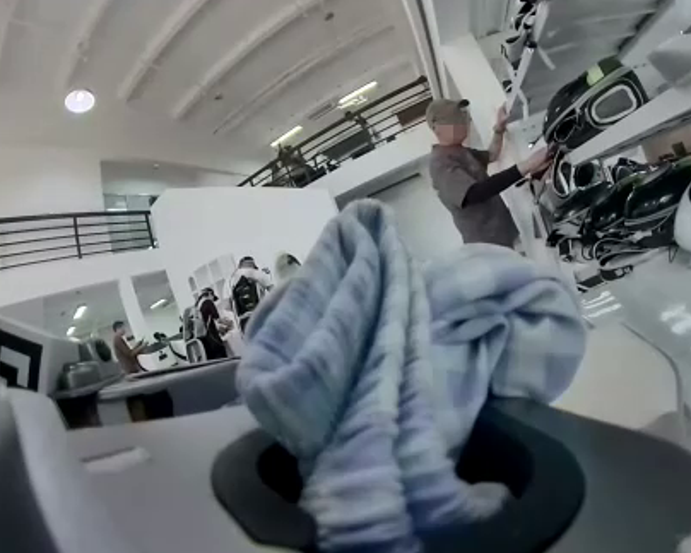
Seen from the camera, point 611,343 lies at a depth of 57.2 centimeters.
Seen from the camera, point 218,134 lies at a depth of 625.2 centimeters.
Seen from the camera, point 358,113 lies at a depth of 414.0 centimeters.
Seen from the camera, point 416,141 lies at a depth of 371.3 centimeters.
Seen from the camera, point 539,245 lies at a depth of 136.0 centimeters.
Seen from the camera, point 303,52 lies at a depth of 454.9 centimeters.
